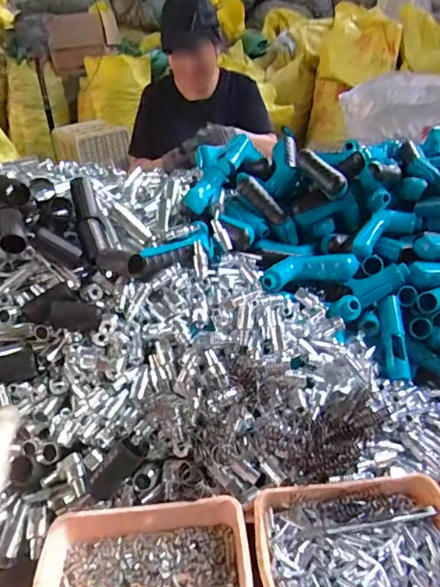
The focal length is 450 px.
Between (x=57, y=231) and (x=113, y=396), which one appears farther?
(x=57, y=231)

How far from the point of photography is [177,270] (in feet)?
2.108

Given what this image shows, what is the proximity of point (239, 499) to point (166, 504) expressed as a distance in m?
0.080

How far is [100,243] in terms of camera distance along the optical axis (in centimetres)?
65.9

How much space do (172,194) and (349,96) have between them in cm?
125.5

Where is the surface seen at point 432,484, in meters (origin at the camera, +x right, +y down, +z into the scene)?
(0.233, 0.210, 0.476)

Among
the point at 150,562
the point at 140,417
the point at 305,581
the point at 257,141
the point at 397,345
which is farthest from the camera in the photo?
the point at 257,141

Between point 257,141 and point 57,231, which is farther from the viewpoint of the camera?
point 257,141

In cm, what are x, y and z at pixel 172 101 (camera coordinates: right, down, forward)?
(-16.5, -68.2, 168.8)

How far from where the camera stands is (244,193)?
76.0 centimetres

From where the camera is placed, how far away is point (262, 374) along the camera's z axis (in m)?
0.560

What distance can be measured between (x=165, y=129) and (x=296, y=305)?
128.1cm

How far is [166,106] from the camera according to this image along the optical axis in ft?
5.589

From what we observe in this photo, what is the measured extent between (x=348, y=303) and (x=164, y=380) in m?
0.270

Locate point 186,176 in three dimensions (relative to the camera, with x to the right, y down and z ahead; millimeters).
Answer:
(-58, -203, 814)

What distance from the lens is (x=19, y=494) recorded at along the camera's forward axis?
528 millimetres

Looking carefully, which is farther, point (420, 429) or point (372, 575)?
point (420, 429)

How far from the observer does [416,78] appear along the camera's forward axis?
1.711 metres

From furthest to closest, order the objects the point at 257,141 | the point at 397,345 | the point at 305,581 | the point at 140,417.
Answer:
the point at 257,141 > the point at 397,345 > the point at 140,417 > the point at 305,581

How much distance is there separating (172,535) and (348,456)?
0.216m

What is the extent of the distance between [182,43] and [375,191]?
95.1cm

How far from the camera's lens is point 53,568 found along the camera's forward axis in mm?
461

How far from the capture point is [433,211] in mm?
781
